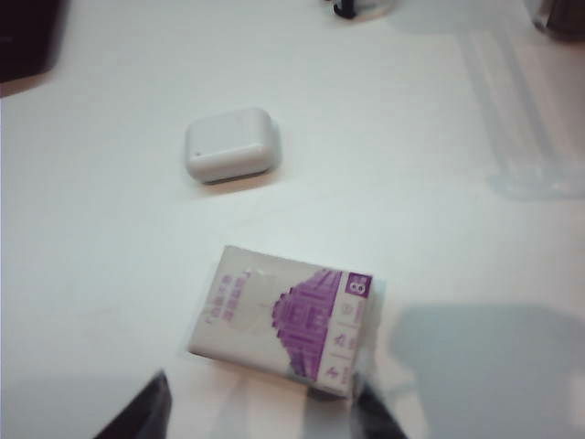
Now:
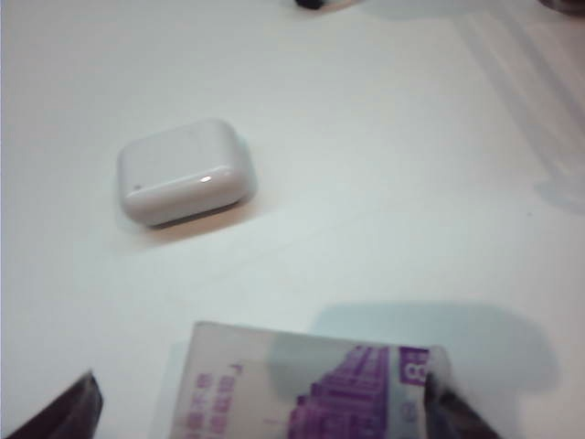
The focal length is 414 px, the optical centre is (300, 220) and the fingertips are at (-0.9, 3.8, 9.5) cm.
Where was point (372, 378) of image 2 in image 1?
[328, 288]
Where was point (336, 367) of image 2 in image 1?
[307, 279]
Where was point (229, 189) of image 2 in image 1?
[261, 161]
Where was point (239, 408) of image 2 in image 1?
[245, 296]
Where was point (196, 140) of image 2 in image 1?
[241, 123]
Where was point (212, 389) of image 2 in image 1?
[231, 284]
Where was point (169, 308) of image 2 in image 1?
[211, 239]
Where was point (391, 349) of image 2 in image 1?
[344, 273]
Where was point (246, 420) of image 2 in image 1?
[248, 303]
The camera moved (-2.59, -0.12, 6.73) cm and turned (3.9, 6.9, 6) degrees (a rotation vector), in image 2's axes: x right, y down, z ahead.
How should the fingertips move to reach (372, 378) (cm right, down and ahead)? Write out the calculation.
Same point in image 1: (328, 288)
Lens distortion: small
Corrected for the turn = (328, 288) rotated by (-3.9, -6.9, -6) degrees = (287, 316)
Shift in x = 287 - 372 = -85 px
Pixels from centre = 287 - 300 = -13 px
Depth = (focal length · move right - pixels from centre · move ahead) / shift = (414 · (-2.59) - (-13) · 6.73) / (-85) = (-1072.26 - (-87.49)) / (-85) = -984.77 / (-85) = 11.6 cm
Right of the camera = (x - centre x) · depth / focal length = (372 - 300) · 11.6 / 414 = 2.0 cm
Down from the camera = (y - centre y) · depth / focal length = (378 - 220) · 11.6 / 414 = 4.4 cm
Offset = (right, down, depth) - fingertips = (2.0, 4.4, 11.6) - (-0.9, 3.8, 9.5) = (2.9, 0.6, 2.1) cm
Between the fingers? no
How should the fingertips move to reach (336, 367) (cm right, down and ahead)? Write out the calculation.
Same point in image 1: (307, 279)
Lens distortion: small
Corrected for the turn = (307, 279) rotated by (-3.9, -6.9, -6) degrees = (265, 310)
Shift in x = 265 - 336 = -71 px
Pixels from centre = 265 - 300 = -35 px
Depth = (focal length · move right - pixels from centre · move ahead) / shift = (414 · (-2.59) - (-35) · 6.73) / (-71) = (-1072.26 - (-235.55)) / (-71) = -836.71 / (-71) = 11.8 cm
Right of the camera = (x - centre x) · depth / focal length = (336 - 300) · 11.8 / 414 = 1.0 cm
Down from the camera = (y - centre y) · depth / focal length = (367 - 220) · 11.8 / 414 = 4.2 cm
Offset = (right, down, depth) - fingertips = (1.0, 4.2, 11.8) - (-0.9, 3.8, 9.5) = (1.9, 0.4, 2.3) cm
Between the fingers? no
